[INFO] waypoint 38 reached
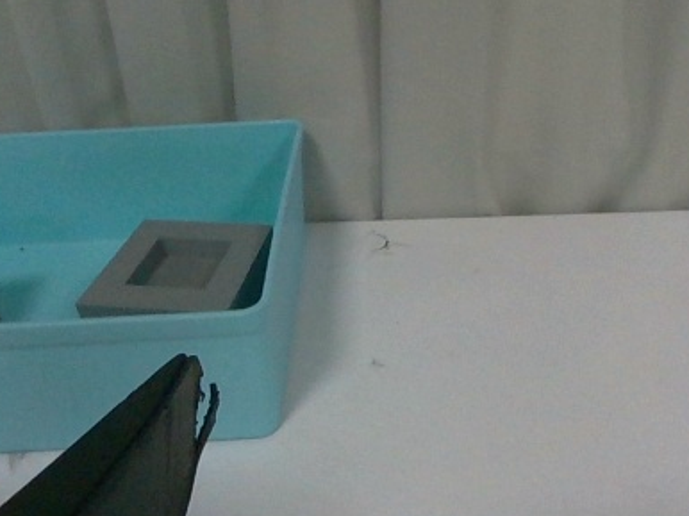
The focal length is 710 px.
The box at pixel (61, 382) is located three hundred forty-six millimetres from the end effector's fingertips.
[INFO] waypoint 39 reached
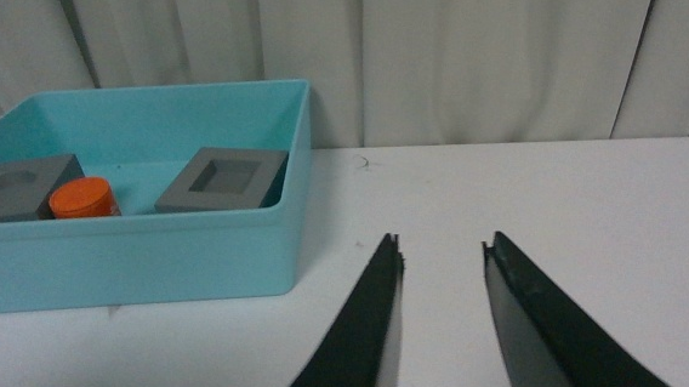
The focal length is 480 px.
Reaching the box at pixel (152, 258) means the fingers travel one hundred ninety-one millimetres to the left, two hundred three millimetres down and two hundred two millimetres forward.
